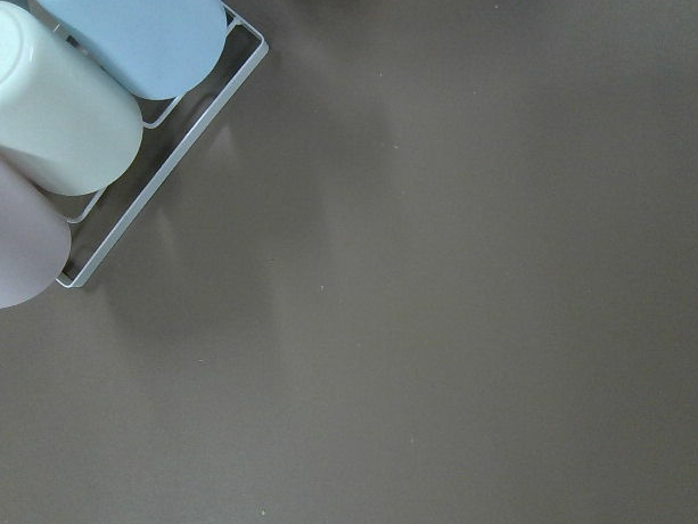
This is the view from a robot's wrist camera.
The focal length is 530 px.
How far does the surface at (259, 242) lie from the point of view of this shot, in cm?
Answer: Maybe 37.9 centimetres.
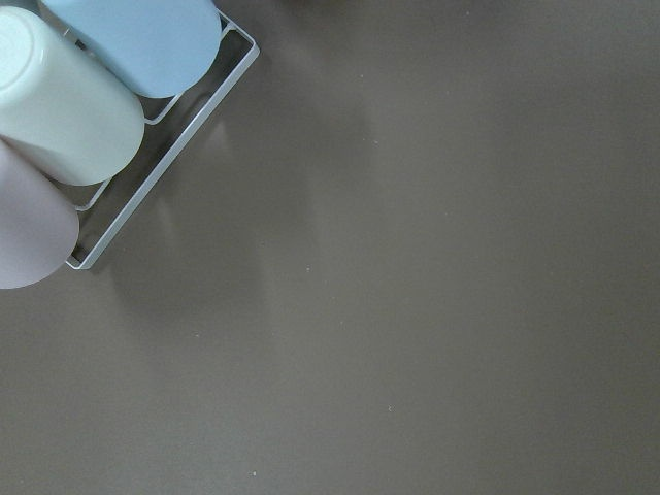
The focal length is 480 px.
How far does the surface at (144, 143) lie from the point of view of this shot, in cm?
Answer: Maybe 38.2 centimetres.
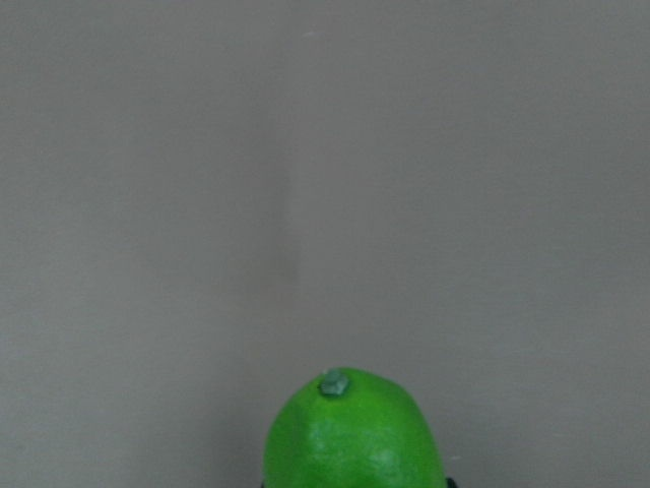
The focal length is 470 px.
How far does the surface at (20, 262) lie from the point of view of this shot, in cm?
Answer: Maybe 20.3 centimetres.
